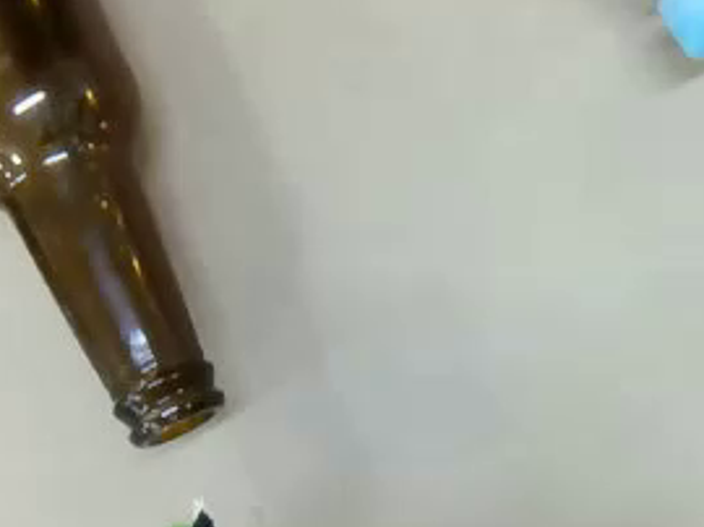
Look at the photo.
How far into the scene is the point at 452,324, counting from the camera?
around 24.3 centimeters
How far into the scene is the point at 209,3, counting from the camera?
around 27.2 centimeters
How far into the scene is the point at 551,14, counting from the camera?
around 24.9 centimeters
How far into the scene is the point at 53,53, counting from the camera?
around 23.2 centimeters
How far into the scene is the point at 392,160, counting from the camera?
around 25.3 centimeters
How far into the scene is the point at 611,270, counting from the camera?
around 23.6 centimeters
